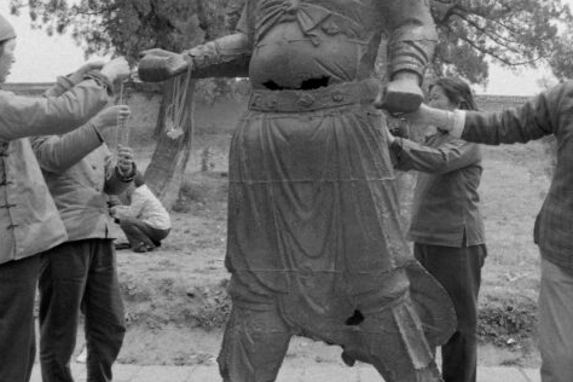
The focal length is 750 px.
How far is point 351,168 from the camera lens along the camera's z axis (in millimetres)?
3093

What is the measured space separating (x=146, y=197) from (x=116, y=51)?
8.01 meters

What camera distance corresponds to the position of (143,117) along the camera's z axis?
2138cm

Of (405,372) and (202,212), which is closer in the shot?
(405,372)

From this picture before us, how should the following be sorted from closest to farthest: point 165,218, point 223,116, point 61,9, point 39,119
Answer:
point 39,119 < point 165,218 < point 61,9 < point 223,116

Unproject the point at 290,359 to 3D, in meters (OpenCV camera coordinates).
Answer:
(0.04, 1.13, 5.15)

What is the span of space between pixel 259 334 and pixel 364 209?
712 millimetres

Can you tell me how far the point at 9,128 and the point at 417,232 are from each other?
211cm

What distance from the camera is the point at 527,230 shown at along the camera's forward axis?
11485 mm

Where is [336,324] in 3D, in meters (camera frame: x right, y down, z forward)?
(0.22, 0.57, 3.27)

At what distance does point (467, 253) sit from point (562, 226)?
3.12ft

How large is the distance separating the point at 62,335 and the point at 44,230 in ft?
3.17

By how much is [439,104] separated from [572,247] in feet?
4.02

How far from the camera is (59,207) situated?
3674 mm

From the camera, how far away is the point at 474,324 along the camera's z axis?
400cm

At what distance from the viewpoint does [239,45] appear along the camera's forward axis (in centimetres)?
342

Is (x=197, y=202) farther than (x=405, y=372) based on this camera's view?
Yes

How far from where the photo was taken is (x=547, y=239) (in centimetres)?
307

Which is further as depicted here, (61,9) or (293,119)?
(61,9)

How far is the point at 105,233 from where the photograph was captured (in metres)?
3.83

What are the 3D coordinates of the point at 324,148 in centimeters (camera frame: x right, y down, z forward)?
(16, -18, 307)

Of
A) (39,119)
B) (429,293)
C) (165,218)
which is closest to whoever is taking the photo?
(39,119)

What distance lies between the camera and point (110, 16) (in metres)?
11.6
